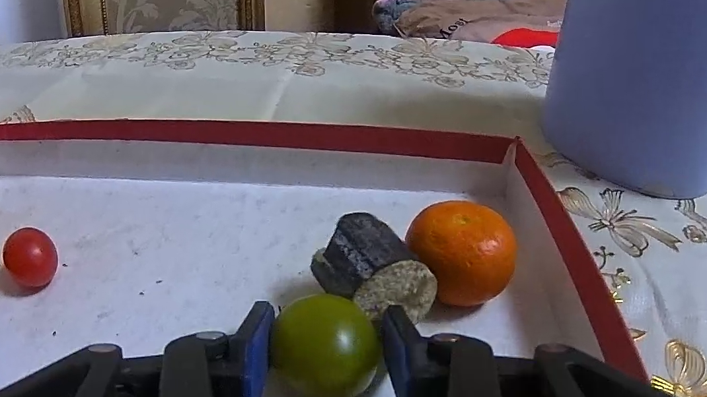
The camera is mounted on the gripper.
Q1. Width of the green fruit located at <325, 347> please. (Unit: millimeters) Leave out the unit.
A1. 30

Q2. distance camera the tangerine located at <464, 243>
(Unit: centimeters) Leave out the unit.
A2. 17.6

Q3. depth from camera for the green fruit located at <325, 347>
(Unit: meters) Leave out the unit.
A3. 0.121

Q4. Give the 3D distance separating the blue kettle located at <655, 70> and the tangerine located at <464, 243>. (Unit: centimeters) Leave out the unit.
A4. 19.1

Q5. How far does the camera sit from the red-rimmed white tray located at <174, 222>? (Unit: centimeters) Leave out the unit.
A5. 23.3

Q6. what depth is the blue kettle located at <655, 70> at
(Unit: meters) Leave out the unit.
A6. 0.248

